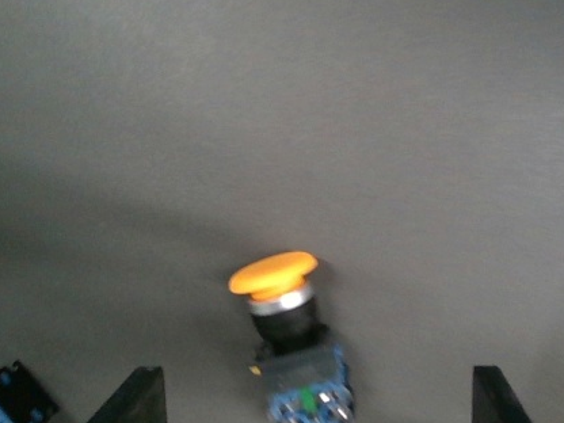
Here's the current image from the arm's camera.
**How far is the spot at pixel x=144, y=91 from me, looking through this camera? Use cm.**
25.6 cm.

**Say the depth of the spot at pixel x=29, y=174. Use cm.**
26.6 cm.

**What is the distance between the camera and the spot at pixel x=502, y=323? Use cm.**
24.6 cm.

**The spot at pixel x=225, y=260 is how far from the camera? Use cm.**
25.9 cm.

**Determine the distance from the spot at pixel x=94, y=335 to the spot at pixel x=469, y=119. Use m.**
0.210 m.

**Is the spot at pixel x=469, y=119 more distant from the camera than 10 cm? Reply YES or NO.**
YES.

